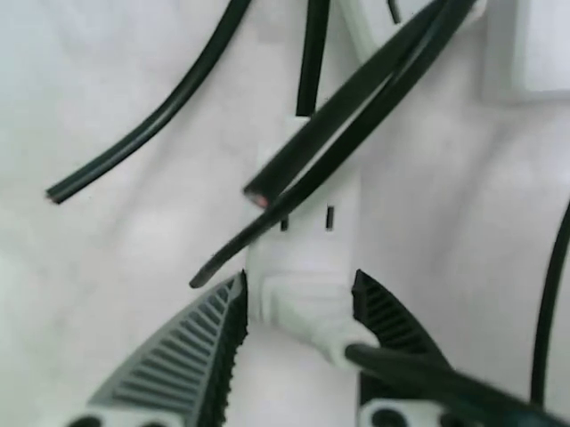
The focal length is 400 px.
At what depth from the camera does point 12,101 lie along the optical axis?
0.430ft

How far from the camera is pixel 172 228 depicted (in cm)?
13.4

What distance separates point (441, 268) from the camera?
12.8 cm

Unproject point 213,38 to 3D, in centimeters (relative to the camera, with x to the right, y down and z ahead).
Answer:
(-2.1, -5.1, 11.7)

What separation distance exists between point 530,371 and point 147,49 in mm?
160

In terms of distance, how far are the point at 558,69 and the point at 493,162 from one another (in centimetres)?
3.1

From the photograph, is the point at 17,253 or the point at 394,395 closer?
the point at 394,395

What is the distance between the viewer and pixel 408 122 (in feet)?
0.392

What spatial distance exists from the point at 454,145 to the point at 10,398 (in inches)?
7.35

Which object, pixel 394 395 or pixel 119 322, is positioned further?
pixel 119 322

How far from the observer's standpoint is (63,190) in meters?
0.131

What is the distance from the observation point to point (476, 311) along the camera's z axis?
13.0cm

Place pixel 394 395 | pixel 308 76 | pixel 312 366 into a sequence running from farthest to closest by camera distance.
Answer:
pixel 312 366 → pixel 308 76 → pixel 394 395

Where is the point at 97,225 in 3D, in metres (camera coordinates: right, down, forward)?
(-0.064, 0.004, 0.137)

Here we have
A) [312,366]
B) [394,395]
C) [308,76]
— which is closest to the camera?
[394,395]

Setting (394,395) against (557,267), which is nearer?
(394,395)

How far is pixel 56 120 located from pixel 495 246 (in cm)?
14.5

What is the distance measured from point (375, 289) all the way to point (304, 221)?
1.05 inches

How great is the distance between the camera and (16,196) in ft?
0.452

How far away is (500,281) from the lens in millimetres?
127

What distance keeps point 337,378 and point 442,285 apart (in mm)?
48

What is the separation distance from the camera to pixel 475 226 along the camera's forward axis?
4.89 inches

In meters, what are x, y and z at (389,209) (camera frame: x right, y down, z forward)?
(0.032, -0.001, 0.126)
